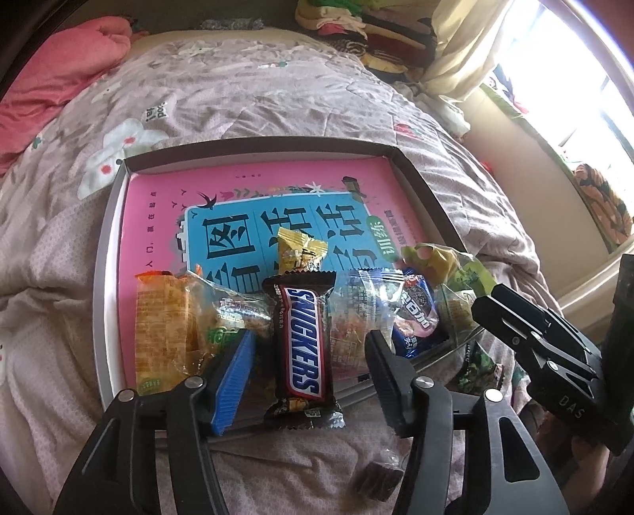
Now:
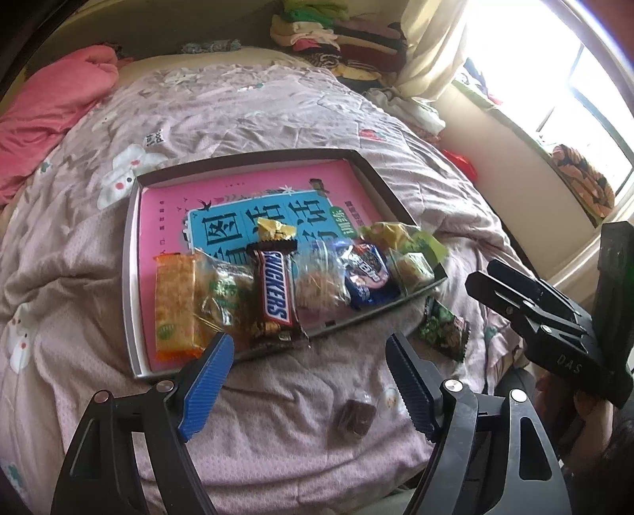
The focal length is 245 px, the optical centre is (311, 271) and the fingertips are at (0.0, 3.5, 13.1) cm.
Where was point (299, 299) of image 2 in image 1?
[332, 354]
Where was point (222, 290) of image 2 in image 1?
[226, 341]
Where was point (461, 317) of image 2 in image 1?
[499, 364]
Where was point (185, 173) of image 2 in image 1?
[186, 157]
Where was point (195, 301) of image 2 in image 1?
[188, 351]
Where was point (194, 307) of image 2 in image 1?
[187, 360]
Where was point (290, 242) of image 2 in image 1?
[326, 275]
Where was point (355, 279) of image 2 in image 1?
[402, 325]
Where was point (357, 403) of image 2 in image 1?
[385, 469]
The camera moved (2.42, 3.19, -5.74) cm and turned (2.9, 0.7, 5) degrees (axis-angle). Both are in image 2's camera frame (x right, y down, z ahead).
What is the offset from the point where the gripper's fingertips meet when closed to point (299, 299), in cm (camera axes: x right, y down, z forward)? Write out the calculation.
Same point in image 1: (332, 354)
Lens distortion: small
Without the rotation = (332, 354) rotated by (-2.9, -0.7, -5) degrees = (337, 366)
Disparity in y = 366 - 299 = 67 px
Pixels from centre = 366 - 271 = 95 px
Depth = (focal length × move down - pixels from centre × move ahead) / disparity = (245 × 3.19 - 95 × (-5.74)) / 67 = (781.55 - (-545.3)) / 67 = 1326.85 / 67 = 19.8 cm
Right of the camera = (x - centre x) × depth / focal length = (299 - 311) × 19.8 / 245 = -1.0 cm
Down from the camera = (y - centre y) × depth / focal length = (299 - 271) × 19.8 / 245 = 2.3 cm
From the fingertips = (right, down, depth) - fingertips = (-1.0, 2.3, 19.8) - (0.0, 3.5, 13.1) = (-1.0, -1.2, 6.7) cm
If I closed now, would that point be between the fingertips? no
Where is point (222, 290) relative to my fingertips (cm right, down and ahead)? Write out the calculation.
Same point in image 1: (226, 341)
Lens distortion: small
Without the rotation = (226, 341) rotated by (-2.9, -0.7, -5) degrees = (228, 362)
Disparity in y = 362 - 290 = 72 px
Pixels from centre = 362 - 271 = 91 px
Depth = (focal length × move down - pixels from centre × move ahead) / disparity = (245 × 3.19 - 91 × (-5.74)) / 72 = (781.55 - (-522.34)) / 72 = 1303.89 / 72 = 18.1 cm
Right of the camera ≈ -6.9 cm
Down from the camera ≈ 1.5 cm
From the fingertips = (right, down, depth) - fingertips = (-6.9, 1.5, 18.1) - (0.0, 3.5, 13.1) = (-6.9, -2.0, 5.0) cm
If I closed now, would that point be between the fingertips? no
